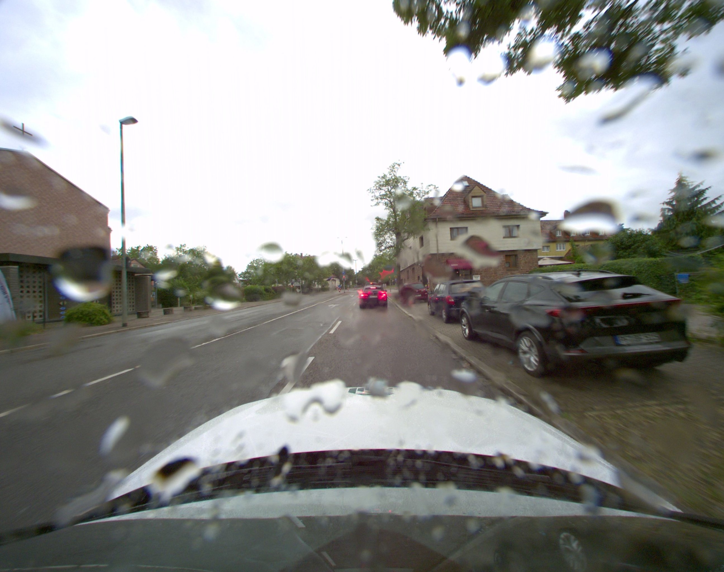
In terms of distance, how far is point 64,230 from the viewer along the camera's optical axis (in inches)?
860

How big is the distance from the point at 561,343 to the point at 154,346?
9.10m

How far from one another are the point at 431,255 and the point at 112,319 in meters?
22.0

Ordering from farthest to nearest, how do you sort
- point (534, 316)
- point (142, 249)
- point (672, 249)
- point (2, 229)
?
point (142, 249)
point (672, 249)
point (2, 229)
point (534, 316)

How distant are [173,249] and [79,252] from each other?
50.1 metres

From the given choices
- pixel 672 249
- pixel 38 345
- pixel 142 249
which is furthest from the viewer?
pixel 142 249

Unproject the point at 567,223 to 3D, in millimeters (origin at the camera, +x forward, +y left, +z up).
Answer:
(52354, -38767, 11694)

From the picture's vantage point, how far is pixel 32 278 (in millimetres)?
16590

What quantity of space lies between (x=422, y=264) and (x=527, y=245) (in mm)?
9255

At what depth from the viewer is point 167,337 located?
897cm

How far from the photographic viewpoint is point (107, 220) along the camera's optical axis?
25.7 m

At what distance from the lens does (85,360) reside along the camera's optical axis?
19.8 feet

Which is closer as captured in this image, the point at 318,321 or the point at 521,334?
the point at 521,334

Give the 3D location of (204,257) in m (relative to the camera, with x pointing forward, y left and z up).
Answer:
(70.07, 41.98, 7.00)

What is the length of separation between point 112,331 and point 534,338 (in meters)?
15.9

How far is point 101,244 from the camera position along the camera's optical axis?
24.9 m

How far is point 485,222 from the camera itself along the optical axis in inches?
920

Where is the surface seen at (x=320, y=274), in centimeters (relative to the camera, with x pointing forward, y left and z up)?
(7508, 1282, 255)

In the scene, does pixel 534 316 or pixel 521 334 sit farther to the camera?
pixel 521 334

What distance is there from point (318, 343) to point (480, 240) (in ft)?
65.7

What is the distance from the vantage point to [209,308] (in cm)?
2401

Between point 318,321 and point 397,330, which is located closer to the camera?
point 397,330

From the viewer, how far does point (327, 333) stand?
8607 mm
